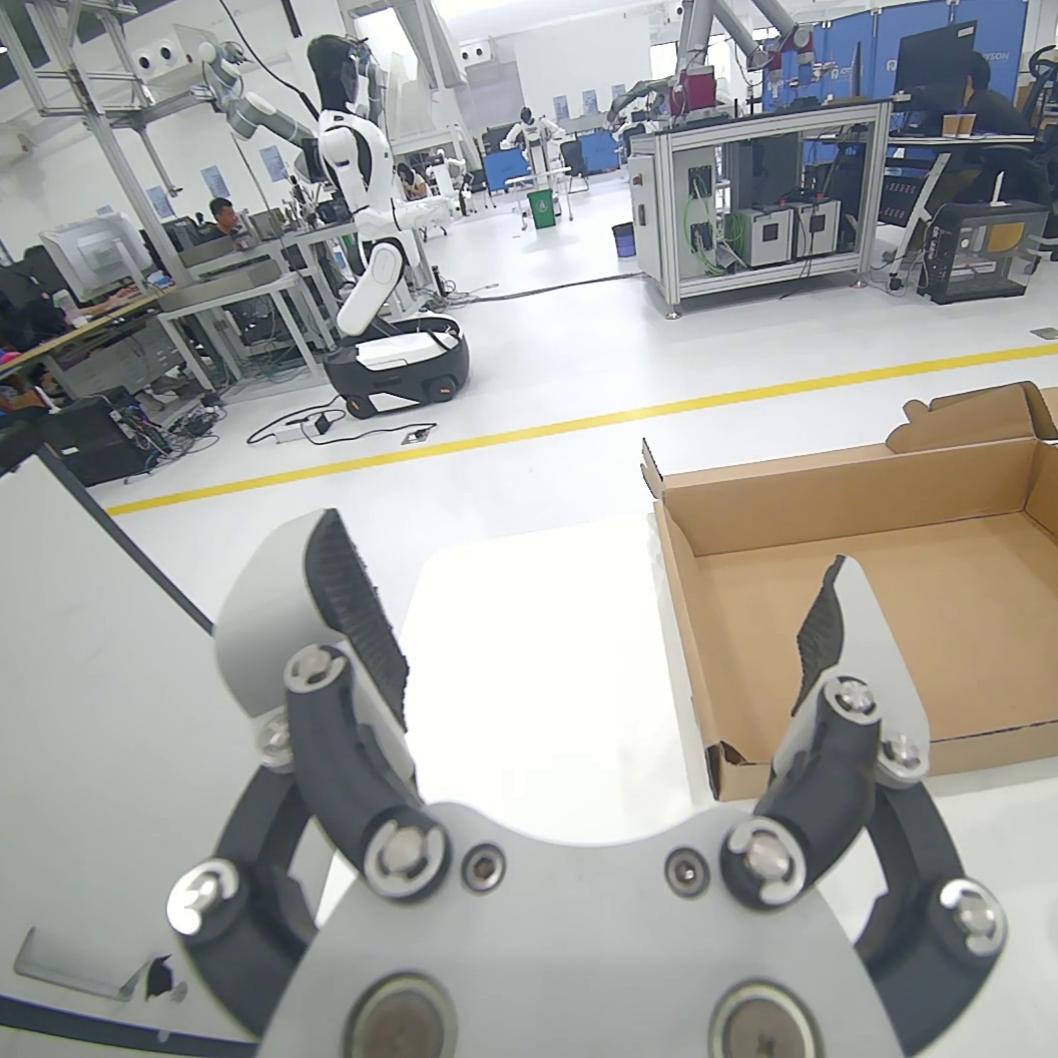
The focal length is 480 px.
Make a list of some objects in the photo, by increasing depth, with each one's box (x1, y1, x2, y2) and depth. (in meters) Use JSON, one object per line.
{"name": "black computer monitor", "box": [895, 21, 977, 112], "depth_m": 2.104}
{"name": "metal frame workbench", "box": [631, 99, 892, 319], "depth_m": 2.322}
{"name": "blue partition panel", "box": [820, 11, 874, 99], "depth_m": 2.376}
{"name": "black computer tower", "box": [36, 397, 150, 486], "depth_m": 2.454}
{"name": "black computer monitor", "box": [162, 216, 204, 251], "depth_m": 3.341}
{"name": "blue trash bin", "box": [612, 222, 636, 258], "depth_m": 4.050}
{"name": "green trash bin", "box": [527, 189, 556, 229], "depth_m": 5.519}
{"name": "blue partition panel", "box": [577, 129, 620, 174], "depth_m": 5.599}
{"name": "black office chair", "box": [561, 139, 589, 193], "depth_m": 5.699}
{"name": "blue partition panel", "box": [484, 149, 530, 191], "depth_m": 5.973}

